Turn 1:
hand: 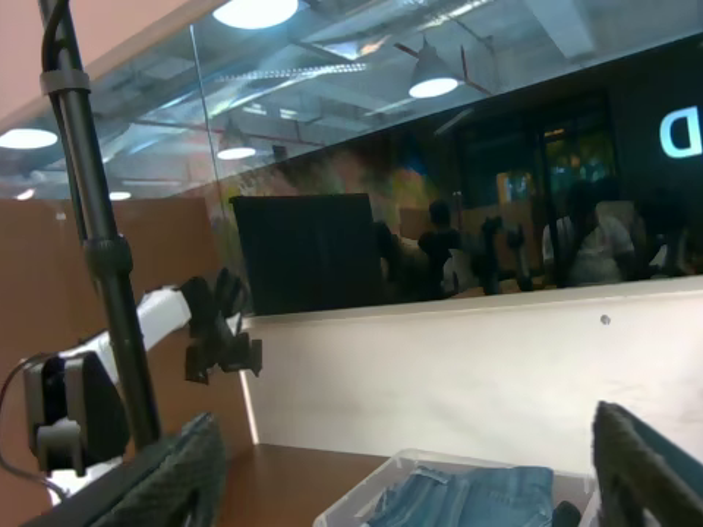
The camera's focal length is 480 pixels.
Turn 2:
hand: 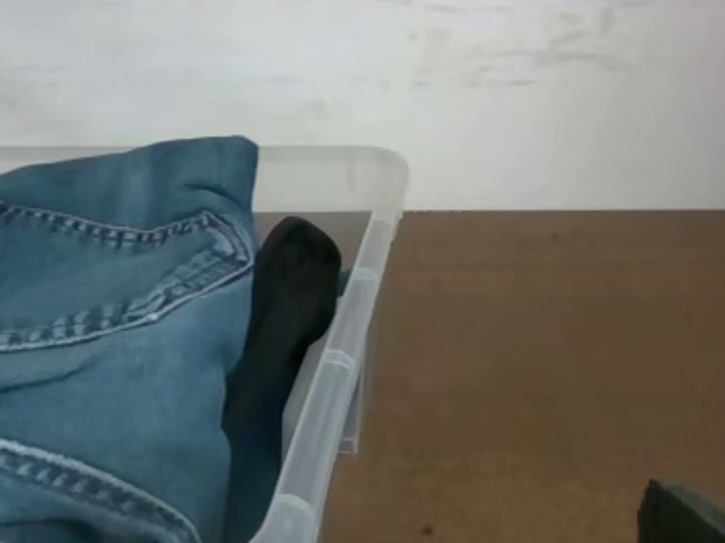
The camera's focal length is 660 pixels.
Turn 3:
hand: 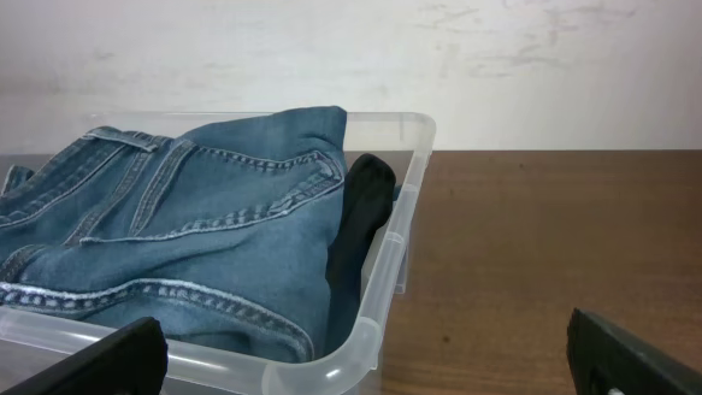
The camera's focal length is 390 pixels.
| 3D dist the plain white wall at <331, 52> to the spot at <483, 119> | 24.5 cm |
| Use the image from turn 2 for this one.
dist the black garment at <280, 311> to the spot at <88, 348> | 7.6 cm |
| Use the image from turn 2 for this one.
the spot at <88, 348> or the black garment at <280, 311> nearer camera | The spot at <88, 348> |
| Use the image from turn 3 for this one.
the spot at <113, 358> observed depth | 7.6 cm |
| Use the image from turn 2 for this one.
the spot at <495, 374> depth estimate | 41.2 cm |
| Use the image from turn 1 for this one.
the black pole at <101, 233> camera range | 36.8 cm |
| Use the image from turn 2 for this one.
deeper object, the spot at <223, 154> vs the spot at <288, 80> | The spot at <288, 80> |
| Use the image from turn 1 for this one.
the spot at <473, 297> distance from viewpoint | 106.9 cm |
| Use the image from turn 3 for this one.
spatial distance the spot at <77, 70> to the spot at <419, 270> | 66.9 cm |
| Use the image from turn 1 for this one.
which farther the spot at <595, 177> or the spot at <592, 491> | The spot at <595, 177> |
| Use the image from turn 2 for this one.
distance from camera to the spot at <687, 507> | 9.0 cm |
